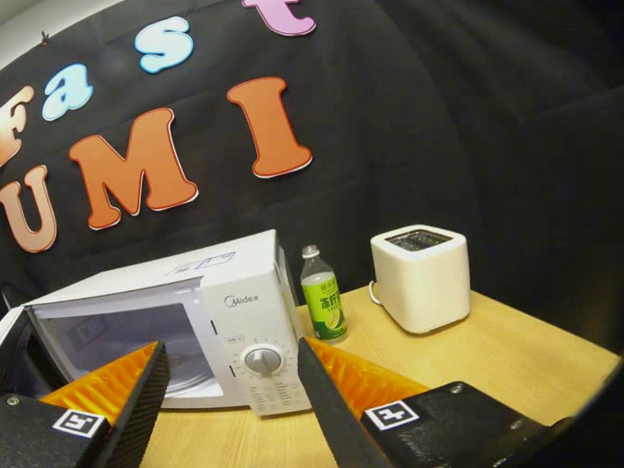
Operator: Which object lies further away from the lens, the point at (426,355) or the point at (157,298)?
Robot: The point at (426,355) is further.
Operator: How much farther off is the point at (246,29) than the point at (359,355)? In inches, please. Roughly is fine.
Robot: My estimate is 7in.
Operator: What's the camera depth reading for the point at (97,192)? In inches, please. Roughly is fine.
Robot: Looks like 25in.
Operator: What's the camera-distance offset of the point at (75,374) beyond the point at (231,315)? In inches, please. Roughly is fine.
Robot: Approximately 2in.
